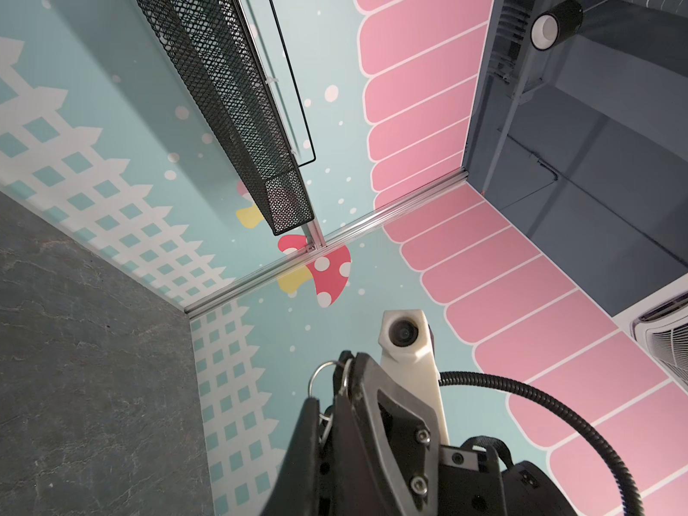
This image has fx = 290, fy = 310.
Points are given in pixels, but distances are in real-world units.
How far apart, point to point, are the point at (56, 26) and the point at (341, 383)? A rough figure will do.
Approx. 54 centimetres.
How far apart, point to point, are the point at (389, 357) and the point at (11, 423)? A rough figure will do.
Approx. 42 centimetres.
How far apart, point to point, are the point at (66, 66) and the point at (424, 262)? A rough figure will do.
Approx. 81 centimetres.
Find which of the point at (341, 383) and the point at (11, 423) lies farther from the camera.
The point at (11, 423).
Give the depth of the point at (424, 262) relative to the camera. A rough figure will do.
Approx. 83 centimetres.
